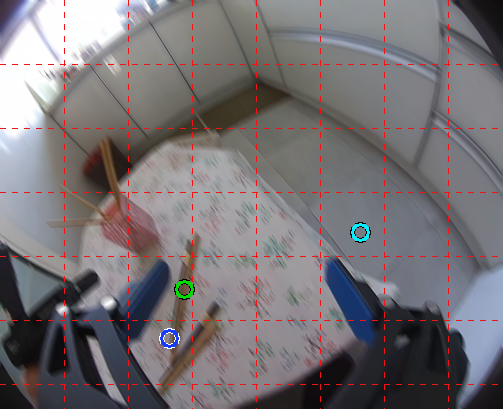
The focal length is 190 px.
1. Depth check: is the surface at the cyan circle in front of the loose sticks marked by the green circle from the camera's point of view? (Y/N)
N
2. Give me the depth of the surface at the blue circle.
Somewhere near 24.9 cm.
